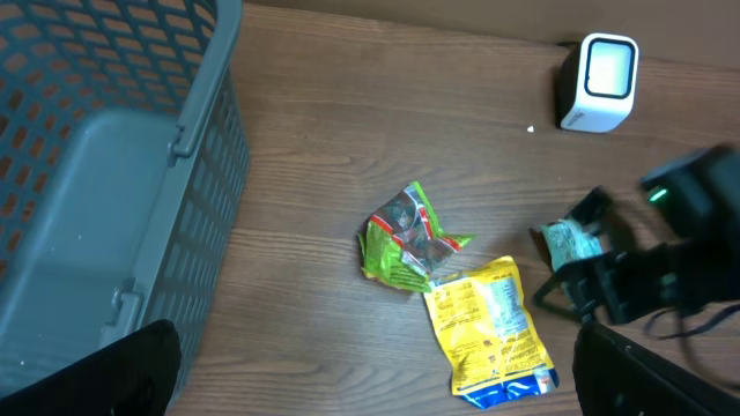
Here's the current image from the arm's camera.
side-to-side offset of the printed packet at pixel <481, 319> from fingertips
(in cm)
14.2 cm right
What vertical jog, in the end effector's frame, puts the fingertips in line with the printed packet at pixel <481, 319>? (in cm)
27.1 cm down
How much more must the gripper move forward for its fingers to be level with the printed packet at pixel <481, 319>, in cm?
About 30.3 cm
